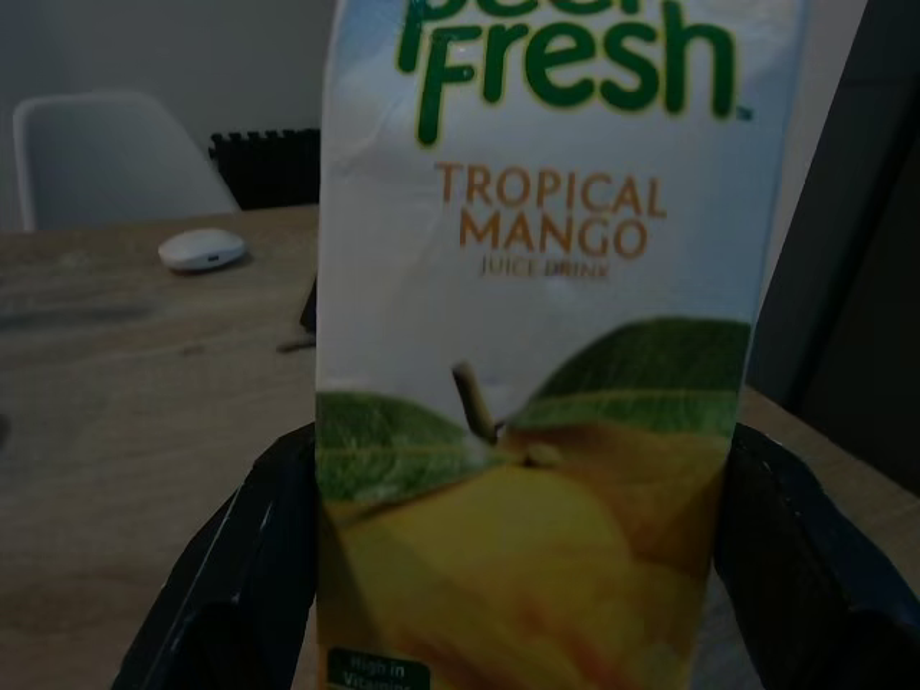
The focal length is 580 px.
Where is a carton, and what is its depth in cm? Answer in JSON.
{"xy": [532, 361], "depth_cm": 7.7}
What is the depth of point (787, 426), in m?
0.332
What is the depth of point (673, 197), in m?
0.073
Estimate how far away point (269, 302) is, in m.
0.453
